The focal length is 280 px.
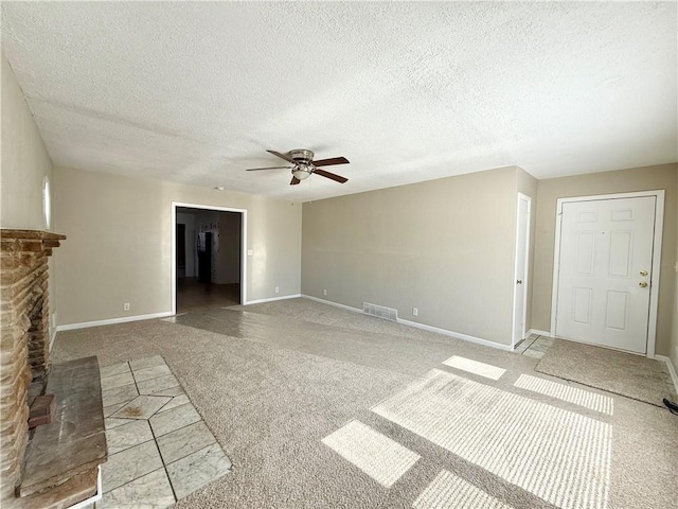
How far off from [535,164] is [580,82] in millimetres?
2056

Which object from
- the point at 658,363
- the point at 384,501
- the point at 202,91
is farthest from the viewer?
the point at 658,363

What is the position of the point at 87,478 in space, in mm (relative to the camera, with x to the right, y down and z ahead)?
(-1328, 1183, 1484)

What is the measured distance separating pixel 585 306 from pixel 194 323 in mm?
5954

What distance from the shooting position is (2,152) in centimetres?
162

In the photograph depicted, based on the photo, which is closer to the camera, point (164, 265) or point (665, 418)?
point (665, 418)

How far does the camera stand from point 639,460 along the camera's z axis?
185 cm

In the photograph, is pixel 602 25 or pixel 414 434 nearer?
pixel 602 25

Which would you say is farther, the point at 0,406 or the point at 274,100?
the point at 274,100

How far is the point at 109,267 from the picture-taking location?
460cm

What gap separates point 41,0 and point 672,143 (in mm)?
4851

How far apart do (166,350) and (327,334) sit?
7.05 feet

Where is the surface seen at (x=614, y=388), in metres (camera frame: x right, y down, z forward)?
(2.73, 1.32, 2.78)

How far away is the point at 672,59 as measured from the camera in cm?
157

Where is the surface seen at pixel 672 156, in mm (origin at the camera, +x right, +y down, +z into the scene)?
(3715, -1093, 3135)

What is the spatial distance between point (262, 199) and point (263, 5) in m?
5.31

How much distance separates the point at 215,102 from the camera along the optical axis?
215cm

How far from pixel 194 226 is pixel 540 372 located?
10.8 metres

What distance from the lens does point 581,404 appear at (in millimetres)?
2506

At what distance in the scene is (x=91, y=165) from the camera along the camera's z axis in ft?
13.4

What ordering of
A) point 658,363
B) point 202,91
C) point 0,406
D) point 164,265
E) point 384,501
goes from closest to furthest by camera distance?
1. point 0,406
2. point 384,501
3. point 202,91
4. point 658,363
5. point 164,265

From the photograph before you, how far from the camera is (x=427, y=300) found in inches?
182

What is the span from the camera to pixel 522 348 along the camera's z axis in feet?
12.6
